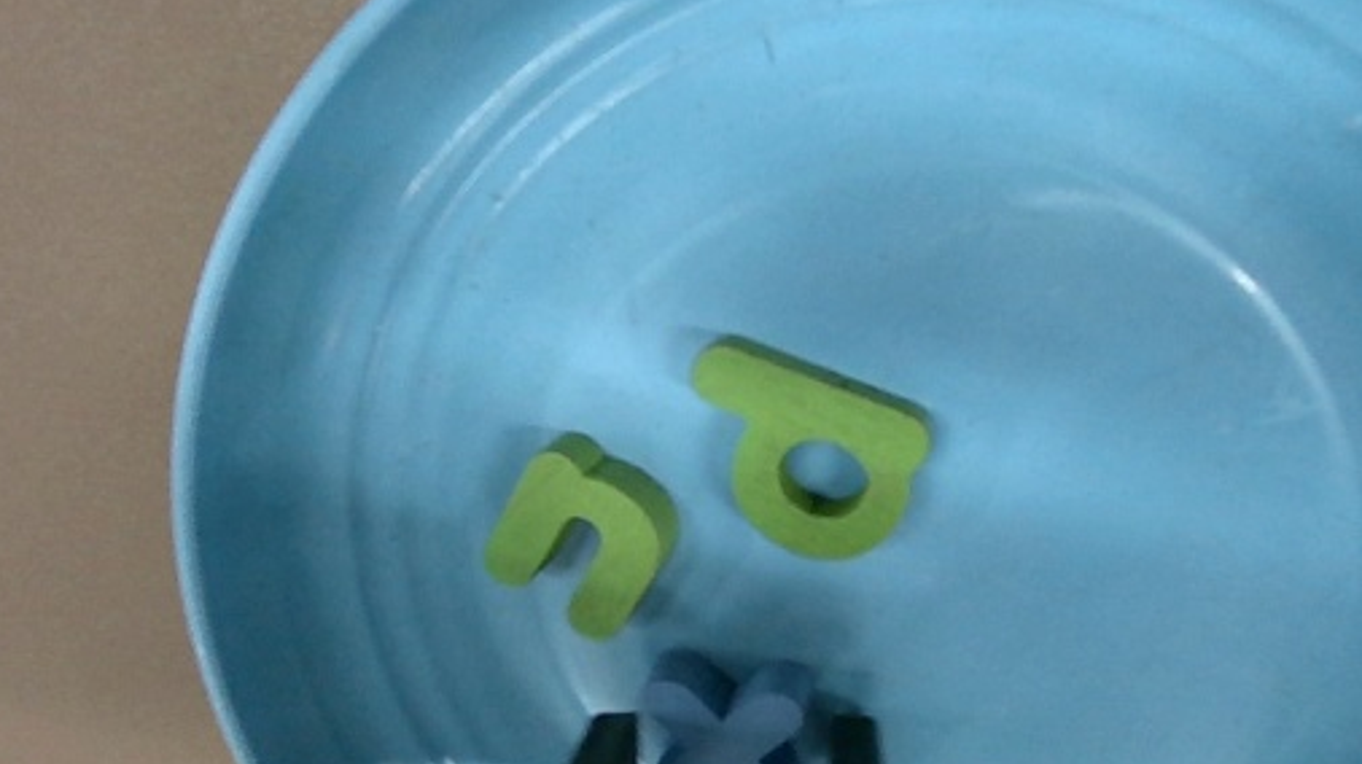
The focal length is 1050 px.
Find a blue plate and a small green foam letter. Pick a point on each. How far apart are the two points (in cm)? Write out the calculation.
Blue plate: pixel (1148, 119), depth ≈ 12.7 cm
Small green foam letter: pixel (574, 482), depth ≈ 14.4 cm
Gap across the image ≈ 8.6 cm
Depth gap = 14.4 - 12.7 = 1.7 cm
Distance = sqrt(gap across the image^2 + depth gap^2) = sqrt(8.6^2 + 1.7^2) = 8.8 cm
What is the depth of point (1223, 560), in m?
0.145
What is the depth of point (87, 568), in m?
0.174
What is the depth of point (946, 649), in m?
0.155
